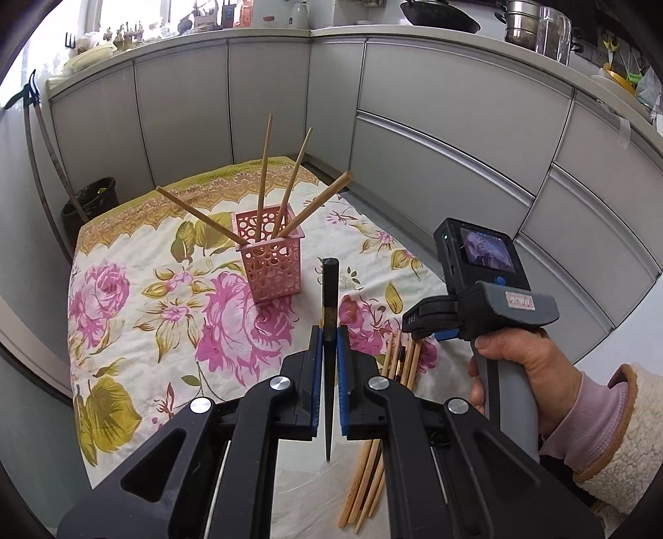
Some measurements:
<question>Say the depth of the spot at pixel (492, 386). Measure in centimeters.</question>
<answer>13.0 centimeters</answer>
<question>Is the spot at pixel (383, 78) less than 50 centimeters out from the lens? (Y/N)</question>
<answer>N</answer>
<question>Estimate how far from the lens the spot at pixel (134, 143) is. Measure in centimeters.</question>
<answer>72.1 centimeters</answer>
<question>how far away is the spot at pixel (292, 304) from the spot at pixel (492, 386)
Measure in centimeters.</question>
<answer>26.0 centimeters</answer>
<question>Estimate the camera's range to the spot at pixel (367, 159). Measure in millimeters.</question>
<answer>955 millimeters</answer>
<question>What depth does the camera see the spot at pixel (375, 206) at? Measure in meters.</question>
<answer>1.077 meters</answer>
